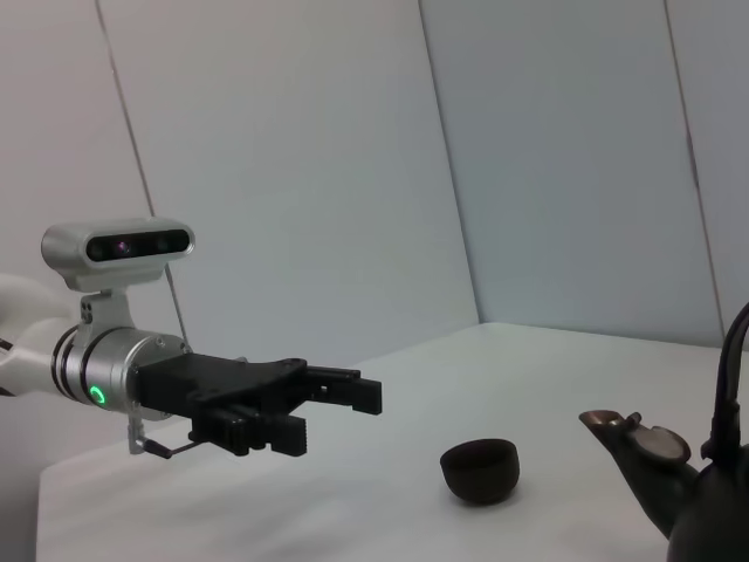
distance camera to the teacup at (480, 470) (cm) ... 45.0
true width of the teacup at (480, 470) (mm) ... 48
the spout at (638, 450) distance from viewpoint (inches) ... 11.3
